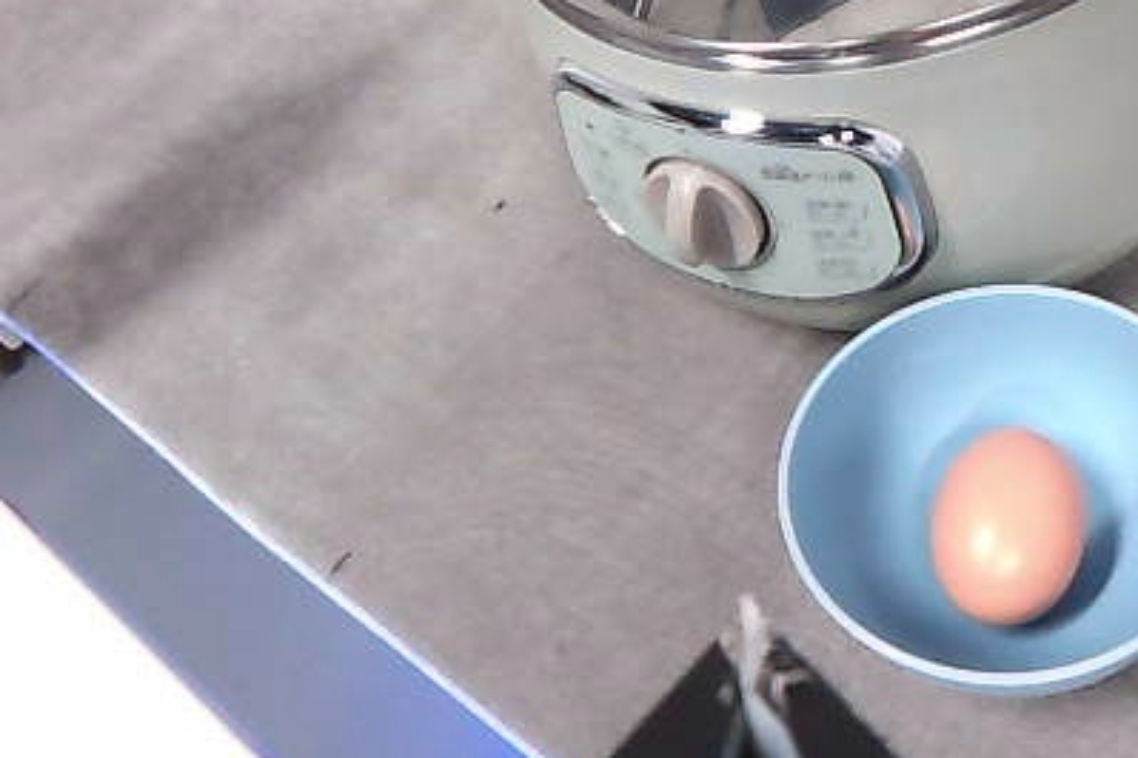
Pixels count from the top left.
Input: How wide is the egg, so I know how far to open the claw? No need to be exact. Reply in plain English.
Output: I'd estimate 4 cm.
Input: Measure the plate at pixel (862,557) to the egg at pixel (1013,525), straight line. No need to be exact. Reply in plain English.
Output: Just about 5 cm.
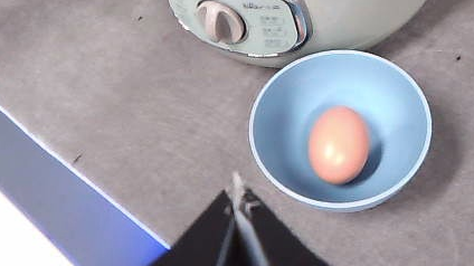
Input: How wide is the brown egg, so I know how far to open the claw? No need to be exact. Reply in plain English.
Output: I'd estimate 4 cm.
